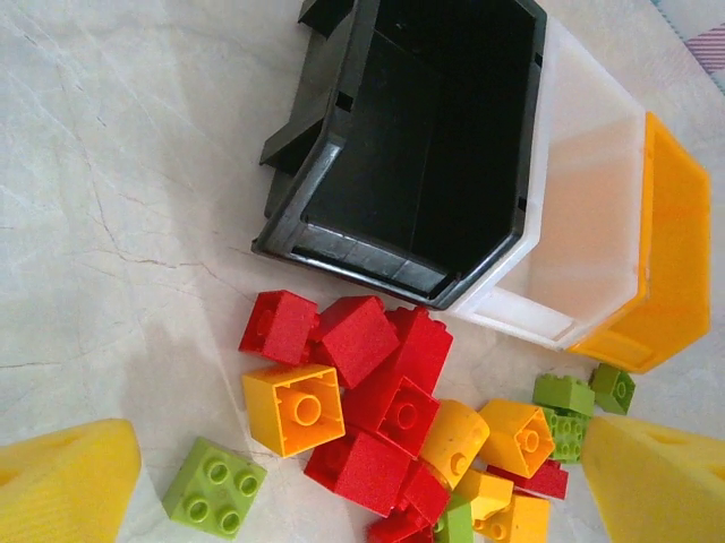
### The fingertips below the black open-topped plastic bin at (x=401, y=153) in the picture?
yes

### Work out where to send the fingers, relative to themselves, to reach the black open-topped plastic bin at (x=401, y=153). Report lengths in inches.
1.2 inches to the right, 0.6 inches up and 8.8 inches forward

